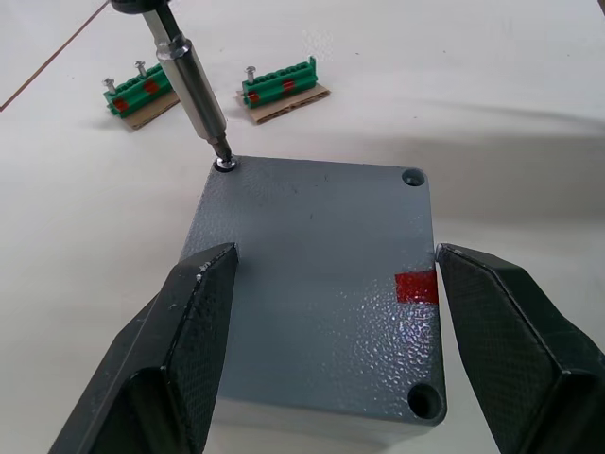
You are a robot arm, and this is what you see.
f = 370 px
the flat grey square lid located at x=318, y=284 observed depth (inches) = 4
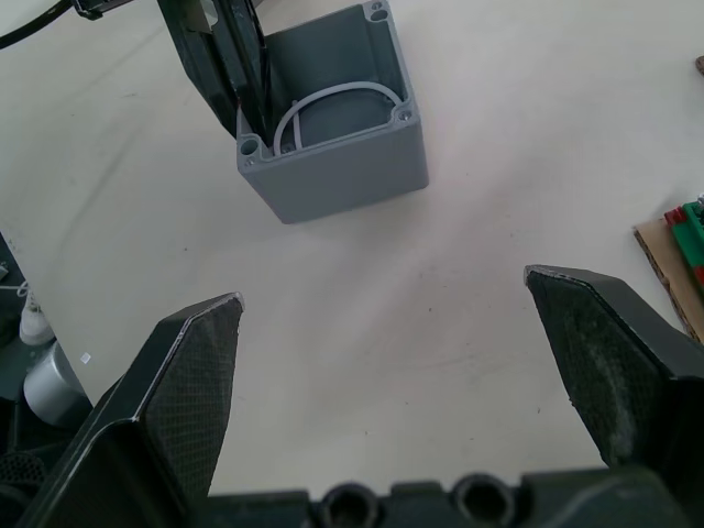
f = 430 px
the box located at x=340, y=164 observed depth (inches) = 6
